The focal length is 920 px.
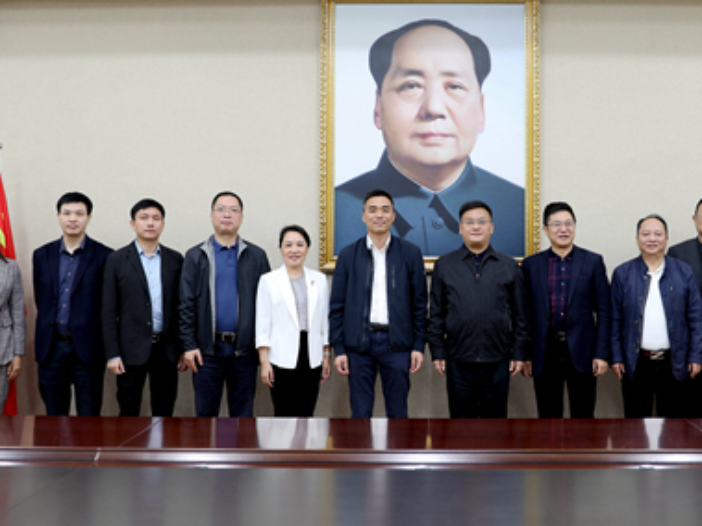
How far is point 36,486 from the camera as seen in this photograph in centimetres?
153

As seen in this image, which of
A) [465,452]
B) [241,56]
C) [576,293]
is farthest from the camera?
[241,56]

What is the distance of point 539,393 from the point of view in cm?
441

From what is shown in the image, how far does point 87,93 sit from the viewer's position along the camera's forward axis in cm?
512

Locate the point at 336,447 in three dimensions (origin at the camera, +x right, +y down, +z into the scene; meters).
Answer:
(-0.03, 0.38, 1.91)

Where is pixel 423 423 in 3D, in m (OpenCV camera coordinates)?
(0.19, 0.41, 2.33)

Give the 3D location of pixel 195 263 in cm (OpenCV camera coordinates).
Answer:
(-74, 0, 444)

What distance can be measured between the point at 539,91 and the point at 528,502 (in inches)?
150

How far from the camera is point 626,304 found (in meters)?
4.20

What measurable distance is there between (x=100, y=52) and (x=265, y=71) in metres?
0.92

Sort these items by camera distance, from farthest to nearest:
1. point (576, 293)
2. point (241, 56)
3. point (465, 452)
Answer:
point (241, 56) → point (576, 293) → point (465, 452)

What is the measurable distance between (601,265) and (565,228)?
246mm

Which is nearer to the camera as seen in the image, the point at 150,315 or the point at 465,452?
the point at 465,452

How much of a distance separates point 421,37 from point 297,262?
1468 millimetres

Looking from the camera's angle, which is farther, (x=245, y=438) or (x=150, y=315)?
(x=150, y=315)

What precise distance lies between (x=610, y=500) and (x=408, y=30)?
12.7ft

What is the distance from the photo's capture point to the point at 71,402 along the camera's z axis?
16.7 feet

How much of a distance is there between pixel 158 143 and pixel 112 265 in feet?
2.89

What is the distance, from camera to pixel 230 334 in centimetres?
442

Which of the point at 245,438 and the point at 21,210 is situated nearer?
the point at 245,438

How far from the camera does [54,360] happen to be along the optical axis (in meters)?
4.60

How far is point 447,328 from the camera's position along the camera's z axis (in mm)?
4205

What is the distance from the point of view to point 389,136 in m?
4.89
